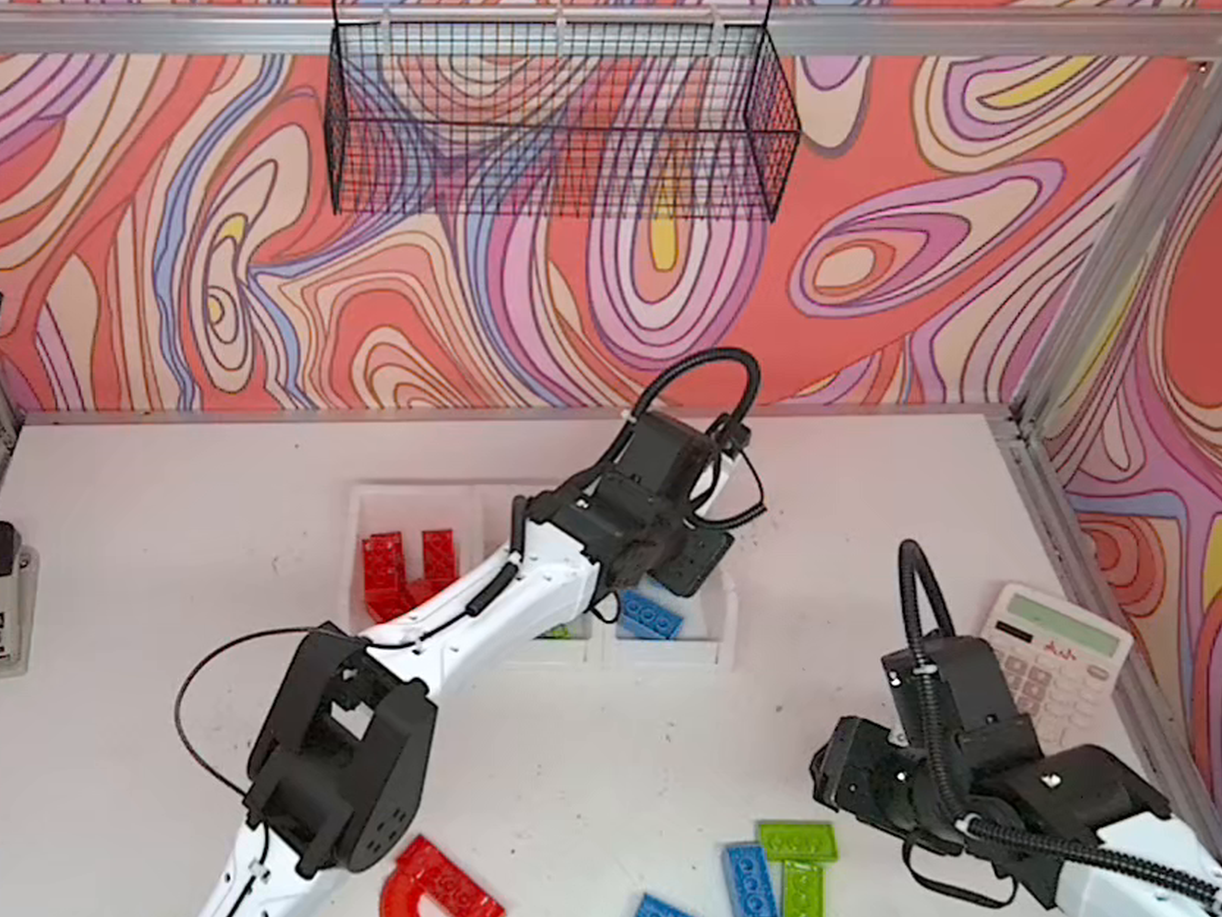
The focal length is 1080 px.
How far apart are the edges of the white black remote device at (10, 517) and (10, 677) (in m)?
0.162
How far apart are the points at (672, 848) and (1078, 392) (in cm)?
72.5
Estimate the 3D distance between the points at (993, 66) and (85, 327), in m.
0.948
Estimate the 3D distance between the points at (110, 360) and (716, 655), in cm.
74.1
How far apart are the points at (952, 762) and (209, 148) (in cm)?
83.8
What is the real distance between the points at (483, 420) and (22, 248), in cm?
53.4
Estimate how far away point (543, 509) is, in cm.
75.6
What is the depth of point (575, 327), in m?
1.212
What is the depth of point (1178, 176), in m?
1.031
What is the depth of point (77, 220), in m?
1.088
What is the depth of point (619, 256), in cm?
113.9
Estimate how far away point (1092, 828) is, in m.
0.557
